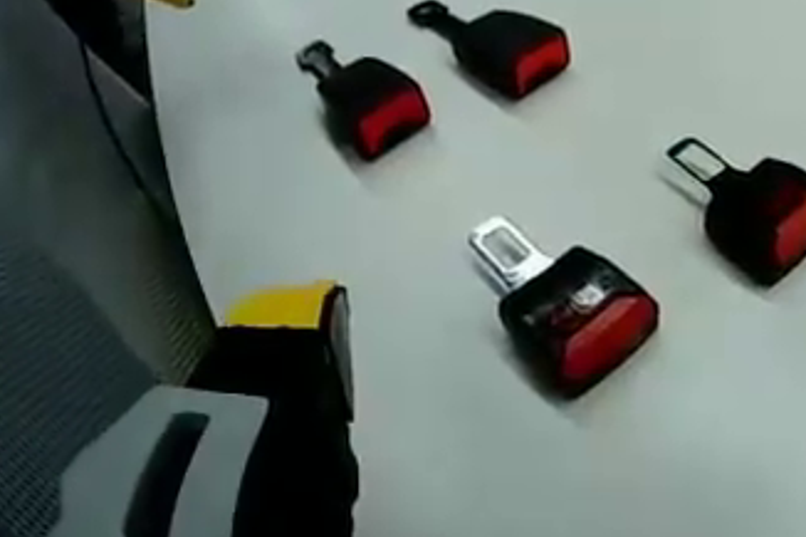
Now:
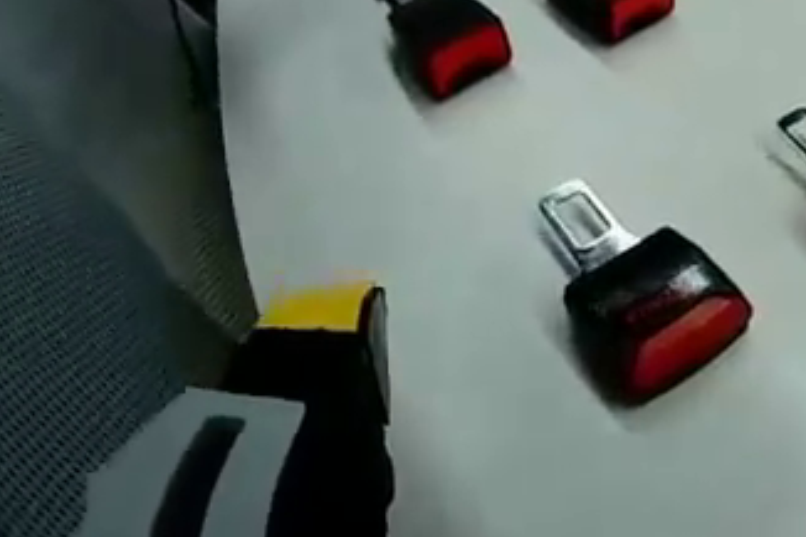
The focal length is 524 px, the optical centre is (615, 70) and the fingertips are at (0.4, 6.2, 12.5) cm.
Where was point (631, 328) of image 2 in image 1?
[557, 330]
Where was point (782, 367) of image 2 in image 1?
[693, 358]
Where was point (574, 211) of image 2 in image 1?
[499, 243]
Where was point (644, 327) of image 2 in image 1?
[567, 328]
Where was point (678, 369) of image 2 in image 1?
[603, 363]
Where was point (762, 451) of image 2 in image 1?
[686, 429]
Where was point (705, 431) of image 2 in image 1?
[632, 419]
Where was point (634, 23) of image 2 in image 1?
[536, 78]
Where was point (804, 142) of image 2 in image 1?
[692, 166]
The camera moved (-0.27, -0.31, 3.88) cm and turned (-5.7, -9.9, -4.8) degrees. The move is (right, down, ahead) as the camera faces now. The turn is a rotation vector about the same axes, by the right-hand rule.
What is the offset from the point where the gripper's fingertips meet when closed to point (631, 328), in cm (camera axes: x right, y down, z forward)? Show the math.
Same point in image 1: (557, 330)
Lens distortion: significant, but it mostly cancels in the depth
Corrected for the turn = (557, 330) rotated by (5.7, 9.9, 4.8) degrees = (630, 265)
Parallax in y = 265 - 328 = -63 px
Pixels from centre = 265 - 70 = 195 px
Depth = (focal length * move down - pixels from centre * move ahead) / parallax = (524 * (-0.31) - 195 * 3.88) / (-63) = (-162.44 - 756.6) / (-63) = -919.04 / (-63) = 14.6 cm
Right of the camera: about 0.5 cm
Down from the camera: about 7.9 cm
Offset = (right, down, depth) - fingertips = (0.5, 7.9, 14.6) - (0.4, 6.2, 12.5) = (0.1, 1.7, 2.1) cm
Is that point where the fingertips would close? no
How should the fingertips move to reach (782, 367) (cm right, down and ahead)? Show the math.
Same point in image 1: (693, 358)
Lens distortion: too large to triangulate
Depth: about 16.2 cm
Right of the camera: about 6.1 cm
Down from the camera: about 10.8 cm
Offset = (right, down, depth) - fingertips = (6.1, 10.8, 16.2) - (0.4, 6.2, 12.5) = (5.7, 4.6, 3.7) cm
Is that point where the fingertips would close? no
